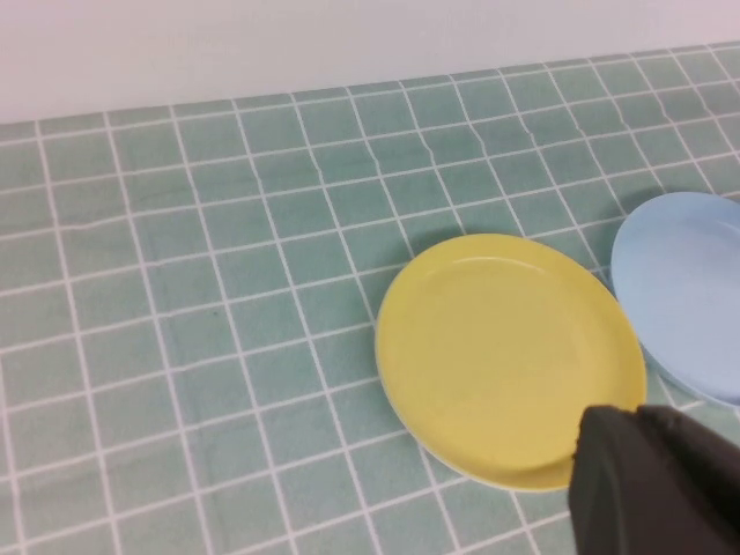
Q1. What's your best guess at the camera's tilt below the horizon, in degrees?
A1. 58

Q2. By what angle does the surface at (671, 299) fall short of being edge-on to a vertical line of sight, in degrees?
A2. 87

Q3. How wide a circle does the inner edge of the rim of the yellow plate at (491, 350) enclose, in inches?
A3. 7

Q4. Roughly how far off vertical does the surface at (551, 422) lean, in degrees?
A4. 87

